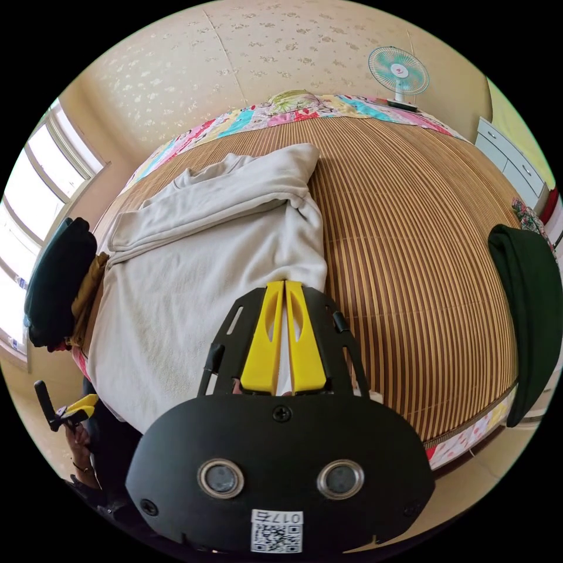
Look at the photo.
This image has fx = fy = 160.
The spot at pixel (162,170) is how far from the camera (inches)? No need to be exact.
Looks like 20 in.
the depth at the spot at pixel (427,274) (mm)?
Its depth is about 149 mm.
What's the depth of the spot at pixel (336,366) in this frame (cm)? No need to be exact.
6 cm or so.
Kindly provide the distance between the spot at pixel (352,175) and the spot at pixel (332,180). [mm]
My estimate is 42 mm.
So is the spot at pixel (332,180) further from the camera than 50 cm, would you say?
no
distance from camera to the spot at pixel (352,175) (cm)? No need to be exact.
Maybe 24 cm.
